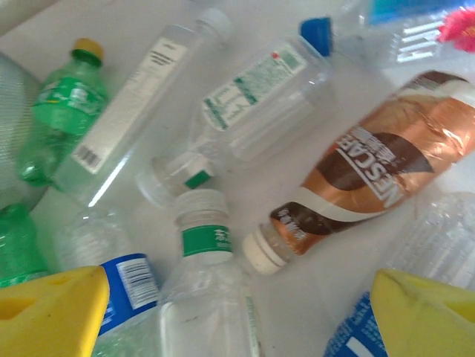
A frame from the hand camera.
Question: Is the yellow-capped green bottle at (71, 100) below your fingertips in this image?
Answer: No.

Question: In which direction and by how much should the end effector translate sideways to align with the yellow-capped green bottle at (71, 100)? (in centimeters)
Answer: Left 15.6 cm.

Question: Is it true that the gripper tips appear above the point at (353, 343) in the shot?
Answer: Yes.

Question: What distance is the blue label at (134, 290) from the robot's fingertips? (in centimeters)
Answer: 13.0 cm.

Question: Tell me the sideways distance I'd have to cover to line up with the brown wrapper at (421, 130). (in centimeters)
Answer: Right 9.8 cm.

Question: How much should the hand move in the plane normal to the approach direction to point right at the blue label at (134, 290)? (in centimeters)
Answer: Left 7.0 cm and down 8.3 cm.

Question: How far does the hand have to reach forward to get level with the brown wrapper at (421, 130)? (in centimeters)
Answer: 8.3 cm.

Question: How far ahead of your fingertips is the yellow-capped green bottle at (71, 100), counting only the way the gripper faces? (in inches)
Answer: 7.9 in.

